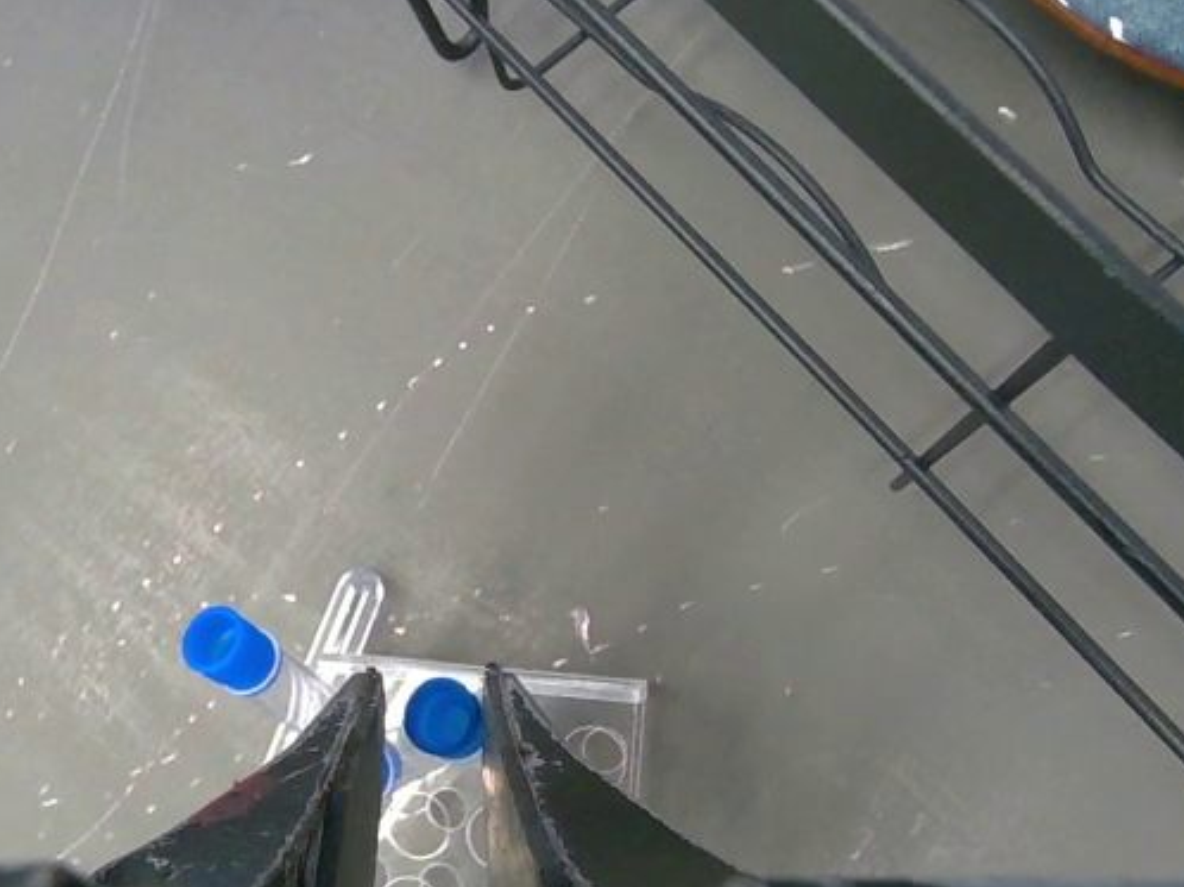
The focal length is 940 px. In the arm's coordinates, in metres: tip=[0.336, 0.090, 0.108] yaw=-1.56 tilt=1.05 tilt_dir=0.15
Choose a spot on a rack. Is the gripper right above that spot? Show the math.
Rack: pixel (1109, 315)
Spot straight below the gripper: (432, 697)
Offset right in the picture ≈ 0.074 m
Offset up in the picture ≈ 0.031 m
Picture right, in the arm's axes = (cos(yaw), sin(yaw)) = (cos(-1.56), sin(-1.56)) = (0.011, -1.000)
Picture up, in the arm's axes = (-sin(yaw), cos(yaw)) = (1.000, 0.011)
Move = offset right * picture right + offset up * picture up = 0.074 * (0.011, -1.000) + 0.031 * (1.000, 0.011) = (0.032, -0.074) m
Goal = tip + move = (0.336, 0.090) + (0.032, -0.074) = (0.368, 0.016) m
Distance to move = sqrt(0.032^2 + (-0.074)^2) = 0.081 m
Lined up (within 0.02 m)? 0.081 >= 0.02, so no
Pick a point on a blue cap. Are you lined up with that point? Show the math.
Blue cap: pixel (443, 716)
Spot straight below the gripper: (432, 697)
Offset right in the picture ≈ 0.005 m
Offset up in the picture ≈ -0.003 m
Picture right, in the arm's axes = (cos(yaw), sin(yaw)) = (cos(-1.56), sin(-1.56)) = (0.011, -1.000)
Picture up, in the arm's axes = (-sin(yaw), cos(yaw)) = (1.000, 0.011)
Move = offset right * picture right + offset up * picture up = 0.005 * (0.011, -1.000) + (-0.003) * (1.000, 0.011) = (-0.003, -0.005) m
Goal = tip + move = (0.336, 0.090) + (-0.003, -0.005) = (0.333, 0.085) m
Distance to move = sqrt((-0.003)^2 + (-0.005)^2) = 0.006 m
Lined up (within 0.02 m)? 0.006 < 0.02, so yes
